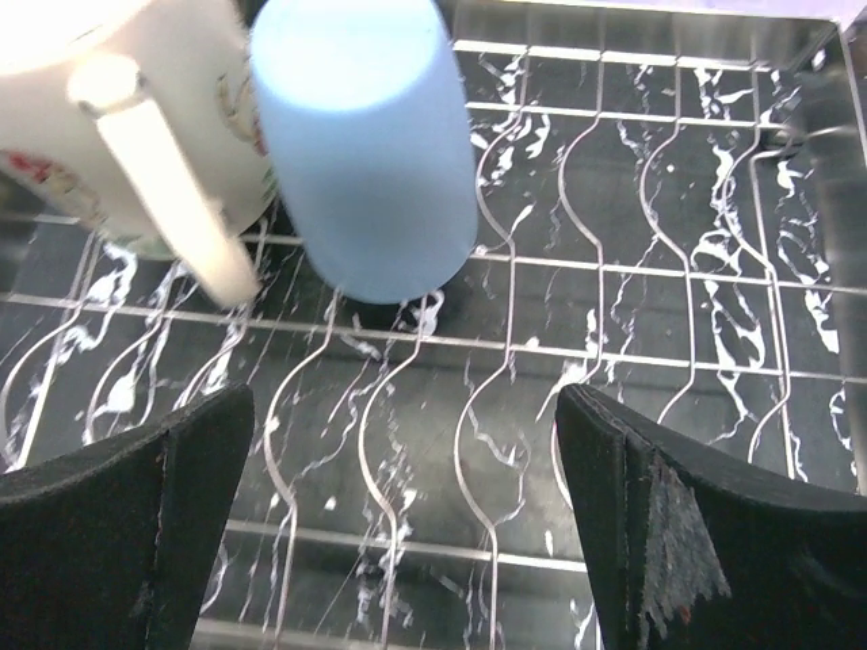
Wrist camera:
**Question:** If the hand keeps moving straight where it points, how far until the fingertips are level with the cream mug in cm? Round it. Write numbers in words.
**Answer:** six centimetres

**Question:** Is the gripper's aim off the cream mug by no more than 4 centimetres?
**Answer:** no

